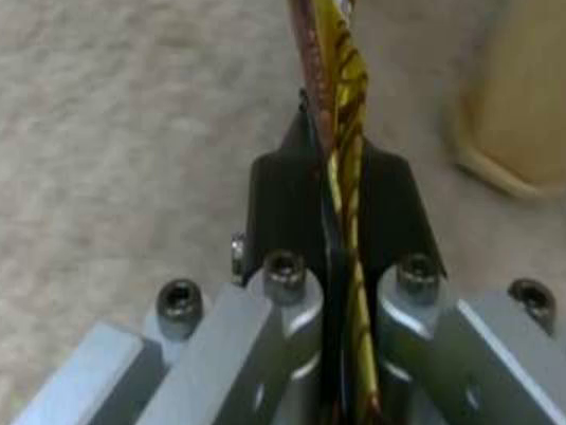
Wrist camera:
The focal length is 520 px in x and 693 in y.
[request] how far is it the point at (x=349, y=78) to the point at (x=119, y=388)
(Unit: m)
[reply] roughly 0.069 meters
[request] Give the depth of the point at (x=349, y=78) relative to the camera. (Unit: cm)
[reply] roughly 11.3 centimeters
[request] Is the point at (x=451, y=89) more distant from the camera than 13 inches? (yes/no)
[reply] no
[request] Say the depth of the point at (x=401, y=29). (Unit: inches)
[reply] roughly 6.9 inches
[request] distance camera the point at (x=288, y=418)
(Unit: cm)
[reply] roughly 9.4 centimeters
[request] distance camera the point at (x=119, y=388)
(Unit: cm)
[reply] roughly 7.3 centimeters
